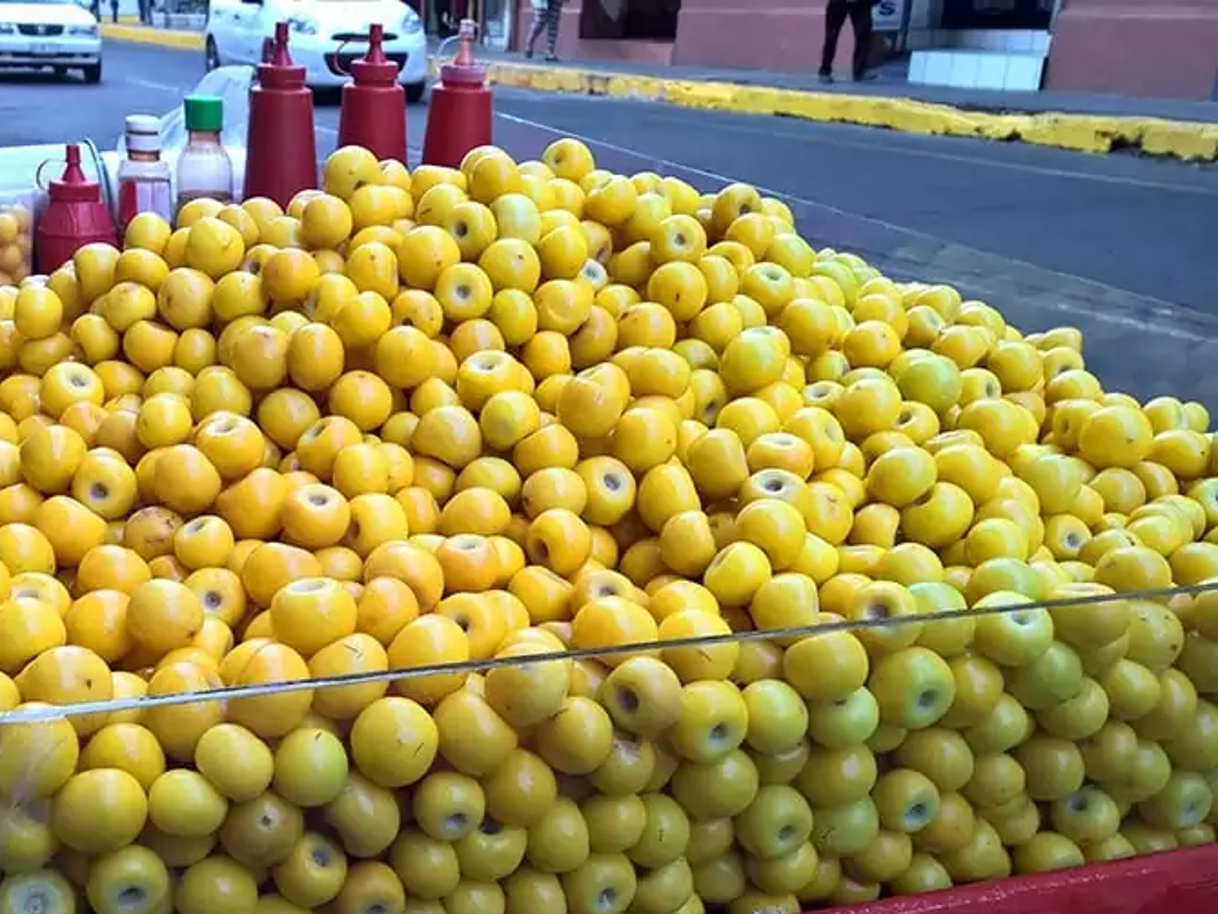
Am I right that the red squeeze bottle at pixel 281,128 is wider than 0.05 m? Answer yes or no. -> yes
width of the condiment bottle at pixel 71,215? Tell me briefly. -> Close to 0.08 m.
